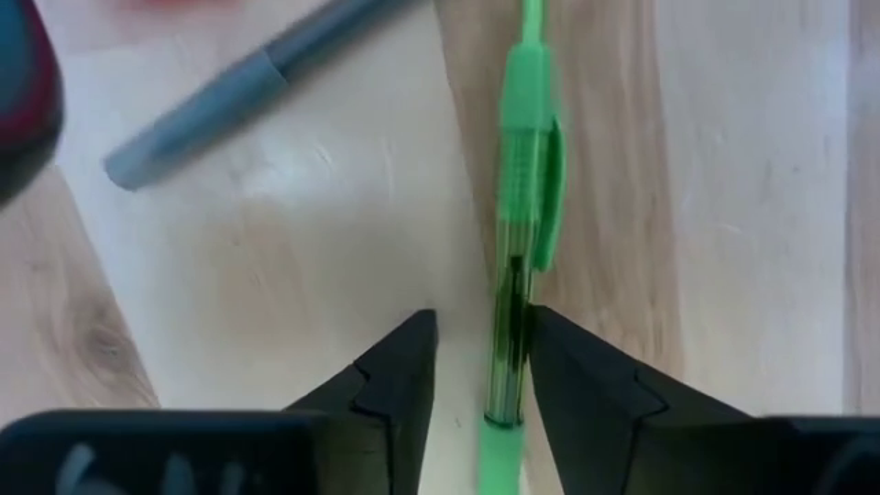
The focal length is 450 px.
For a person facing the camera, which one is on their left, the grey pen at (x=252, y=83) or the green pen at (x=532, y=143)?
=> the green pen
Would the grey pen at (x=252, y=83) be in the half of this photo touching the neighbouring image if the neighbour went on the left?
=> yes
